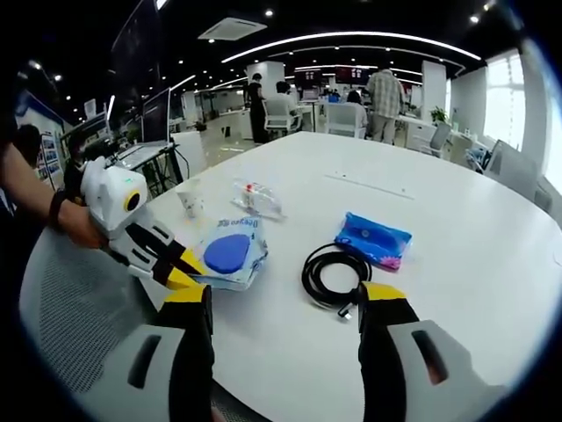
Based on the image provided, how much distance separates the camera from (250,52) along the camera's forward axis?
12.762 ft

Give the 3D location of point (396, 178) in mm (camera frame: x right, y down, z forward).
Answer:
(373, -96, 530)

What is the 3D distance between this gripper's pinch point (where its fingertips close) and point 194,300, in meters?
0.07

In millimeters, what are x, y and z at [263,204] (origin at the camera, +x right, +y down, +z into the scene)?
(-44, -8, 406)

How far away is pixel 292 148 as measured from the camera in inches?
33.77

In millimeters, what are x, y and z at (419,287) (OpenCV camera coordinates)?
(214, 127, 216)

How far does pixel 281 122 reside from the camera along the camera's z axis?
9.244 ft

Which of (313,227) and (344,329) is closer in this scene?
(344,329)

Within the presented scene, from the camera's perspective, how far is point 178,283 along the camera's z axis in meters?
0.17

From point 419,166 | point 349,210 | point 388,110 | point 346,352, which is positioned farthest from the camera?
point 388,110

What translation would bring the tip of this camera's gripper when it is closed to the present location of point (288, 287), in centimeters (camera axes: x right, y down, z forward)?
(-0.5, 6.2, 12.8)

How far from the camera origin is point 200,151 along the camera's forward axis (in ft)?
6.24

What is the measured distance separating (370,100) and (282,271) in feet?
8.67

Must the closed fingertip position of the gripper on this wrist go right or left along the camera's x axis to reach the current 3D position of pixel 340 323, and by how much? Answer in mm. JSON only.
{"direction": "right", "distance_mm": 62}

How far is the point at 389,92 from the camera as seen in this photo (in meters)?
1.79

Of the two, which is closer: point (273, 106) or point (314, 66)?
point (273, 106)

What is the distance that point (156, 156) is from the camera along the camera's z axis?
577 mm

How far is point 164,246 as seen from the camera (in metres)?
0.19

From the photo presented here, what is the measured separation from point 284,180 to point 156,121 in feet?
2.10

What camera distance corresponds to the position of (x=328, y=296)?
226mm

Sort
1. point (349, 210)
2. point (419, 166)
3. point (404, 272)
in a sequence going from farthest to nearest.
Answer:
point (419, 166), point (349, 210), point (404, 272)

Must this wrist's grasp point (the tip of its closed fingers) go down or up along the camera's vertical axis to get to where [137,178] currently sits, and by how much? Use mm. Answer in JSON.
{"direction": "up", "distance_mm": 87}

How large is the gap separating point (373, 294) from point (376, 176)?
551 millimetres

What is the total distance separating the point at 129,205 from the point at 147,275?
79mm

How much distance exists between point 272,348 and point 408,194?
50.1 centimetres

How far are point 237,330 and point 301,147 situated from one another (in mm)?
811

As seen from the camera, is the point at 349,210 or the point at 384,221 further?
the point at 349,210
